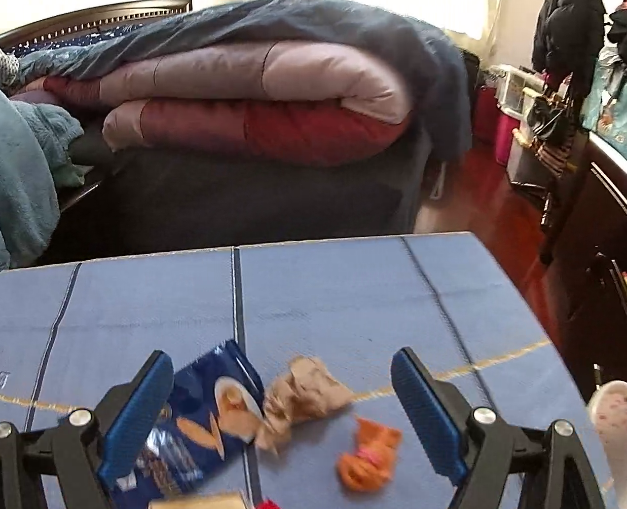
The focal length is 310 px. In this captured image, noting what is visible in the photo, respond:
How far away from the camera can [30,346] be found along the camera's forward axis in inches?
6.77

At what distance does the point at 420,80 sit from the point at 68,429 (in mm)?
413

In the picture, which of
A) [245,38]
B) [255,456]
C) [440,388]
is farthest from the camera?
[245,38]

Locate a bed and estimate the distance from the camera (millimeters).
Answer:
(231, 195), 461 millimeters

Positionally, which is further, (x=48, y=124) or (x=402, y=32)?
(x=48, y=124)

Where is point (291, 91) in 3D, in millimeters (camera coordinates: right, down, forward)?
(-24, -201, 348)

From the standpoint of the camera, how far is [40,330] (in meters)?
0.186

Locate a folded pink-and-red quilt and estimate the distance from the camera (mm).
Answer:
[252,108], 388 mm

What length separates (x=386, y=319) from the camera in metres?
0.234

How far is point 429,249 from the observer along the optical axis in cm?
30.5

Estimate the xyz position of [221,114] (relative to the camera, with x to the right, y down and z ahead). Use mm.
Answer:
(-128, -203, 401)

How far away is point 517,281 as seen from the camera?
3.448 ft

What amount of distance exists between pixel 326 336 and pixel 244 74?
33.8cm

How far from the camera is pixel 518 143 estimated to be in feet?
5.261

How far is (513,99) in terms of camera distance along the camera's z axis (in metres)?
1.636

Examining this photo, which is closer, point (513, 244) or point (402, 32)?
point (402, 32)

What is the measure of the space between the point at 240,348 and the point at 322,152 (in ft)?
0.873

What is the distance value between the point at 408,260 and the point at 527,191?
1.864 m

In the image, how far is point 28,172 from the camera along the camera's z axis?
337 millimetres
